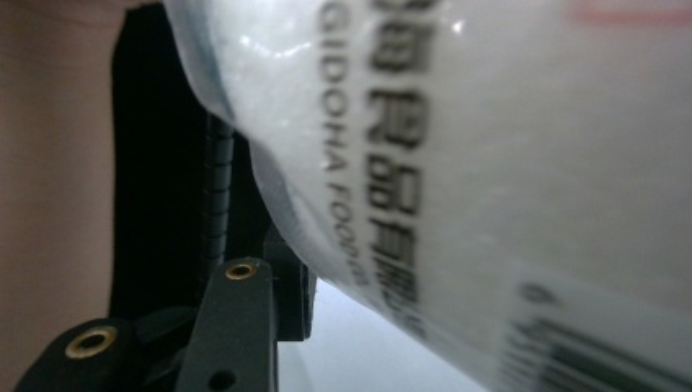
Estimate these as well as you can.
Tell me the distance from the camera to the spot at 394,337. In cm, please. Approximately 24.9 cm.
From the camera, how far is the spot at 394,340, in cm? Approximately 24.7 cm.
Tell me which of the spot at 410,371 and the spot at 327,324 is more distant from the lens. The spot at 327,324.
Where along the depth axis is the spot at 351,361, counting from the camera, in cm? Approximately 25.0 cm.
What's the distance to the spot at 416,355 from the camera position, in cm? Approximately 23.2 cm.
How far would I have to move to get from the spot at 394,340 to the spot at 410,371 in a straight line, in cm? Approximately 2.5 cm.
